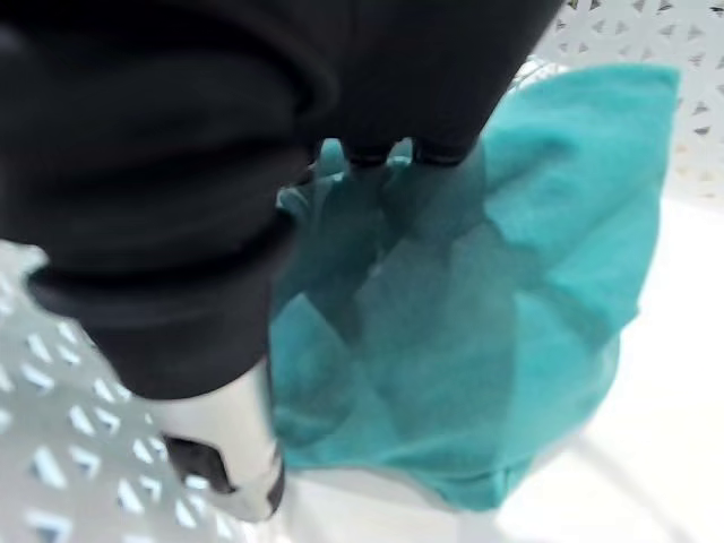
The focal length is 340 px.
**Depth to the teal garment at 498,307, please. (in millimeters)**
The depth is 109 mm.

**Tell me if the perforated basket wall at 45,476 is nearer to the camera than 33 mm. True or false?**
false

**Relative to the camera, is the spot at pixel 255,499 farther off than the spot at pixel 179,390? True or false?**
true

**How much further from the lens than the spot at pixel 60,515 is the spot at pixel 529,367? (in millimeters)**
It's 41 mm deeper.

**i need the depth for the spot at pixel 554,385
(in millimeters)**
115 mm from the camera.

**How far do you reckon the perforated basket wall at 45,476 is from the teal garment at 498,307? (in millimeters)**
Around 126 mm, point to point.

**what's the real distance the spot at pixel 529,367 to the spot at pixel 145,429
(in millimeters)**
Roughly 120 mm in a straight line.

